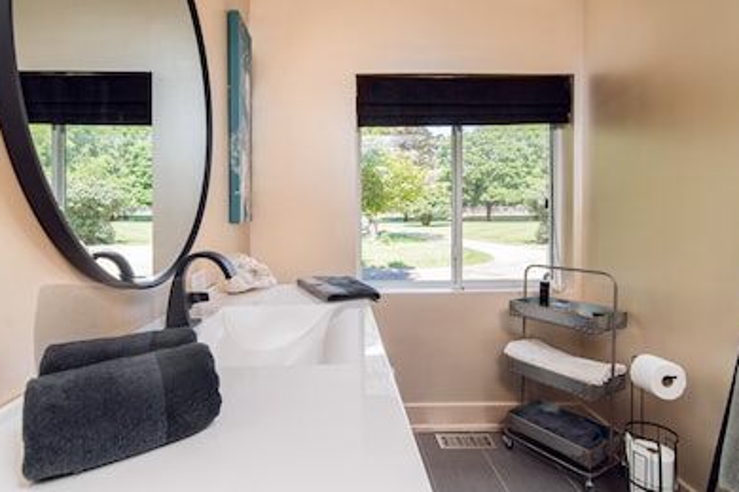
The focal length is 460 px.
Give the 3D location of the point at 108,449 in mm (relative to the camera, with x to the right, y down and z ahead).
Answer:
(-304, 234, 535)

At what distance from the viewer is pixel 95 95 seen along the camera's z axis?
792 mm

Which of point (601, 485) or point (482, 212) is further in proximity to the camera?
point (482, 212)

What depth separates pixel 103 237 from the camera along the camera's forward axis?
2.77 ft

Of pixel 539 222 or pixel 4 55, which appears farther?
pixel 539 222

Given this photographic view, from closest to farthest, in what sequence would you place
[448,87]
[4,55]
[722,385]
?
[4,55]
[722,385]
[448,87]

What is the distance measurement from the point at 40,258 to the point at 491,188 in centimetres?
224

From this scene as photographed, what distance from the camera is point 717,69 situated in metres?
1.63

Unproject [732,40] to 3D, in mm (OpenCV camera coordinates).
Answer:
(1197, -689, 1569)

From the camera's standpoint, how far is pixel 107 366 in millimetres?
560

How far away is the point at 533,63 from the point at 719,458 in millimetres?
1862

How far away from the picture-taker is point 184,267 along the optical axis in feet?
3.31

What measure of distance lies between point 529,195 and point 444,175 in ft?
1.60

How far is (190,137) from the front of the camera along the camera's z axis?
1302 millimetres

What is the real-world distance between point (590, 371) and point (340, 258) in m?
1.23

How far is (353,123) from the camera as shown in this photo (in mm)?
2356

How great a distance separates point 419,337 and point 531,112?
4.34 feet

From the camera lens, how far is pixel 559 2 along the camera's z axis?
7.85 feet

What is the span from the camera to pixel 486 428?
2.50 m

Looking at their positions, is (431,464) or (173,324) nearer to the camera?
(173,324)

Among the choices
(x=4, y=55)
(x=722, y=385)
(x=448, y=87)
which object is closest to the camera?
(x=4, y=55)

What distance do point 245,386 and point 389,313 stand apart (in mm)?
1716

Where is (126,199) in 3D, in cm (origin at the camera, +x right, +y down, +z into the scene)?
(-50, -10, 92)
